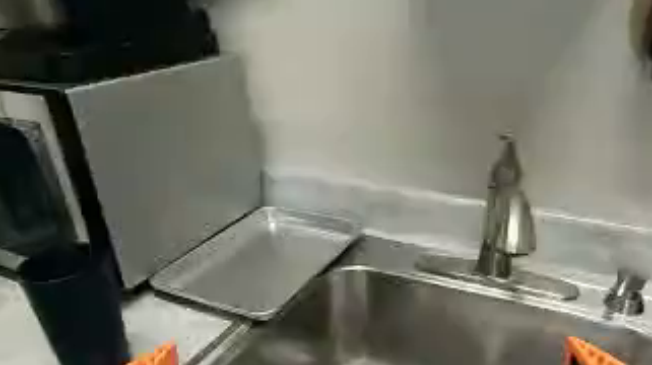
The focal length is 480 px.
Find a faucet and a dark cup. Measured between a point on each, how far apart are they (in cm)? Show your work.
Faucet: pixel (508, 217), depth ≈ 53.1 cm
Dark cup: pixel (72, 284), depth ≈ 48.3 cm
Gap across the image ≈ 45.9 cm
Depth gap = 53.1 - 48.3 = 4.8 cm
Distance = √(gap across the image² + depth gap²) = √(45.9² + 4.8²) = 46.2 cm
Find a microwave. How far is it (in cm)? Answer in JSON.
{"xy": [135, 167], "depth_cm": 66.5}
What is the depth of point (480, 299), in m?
0.73
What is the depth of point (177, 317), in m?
0.69
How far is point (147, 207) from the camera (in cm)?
69.8
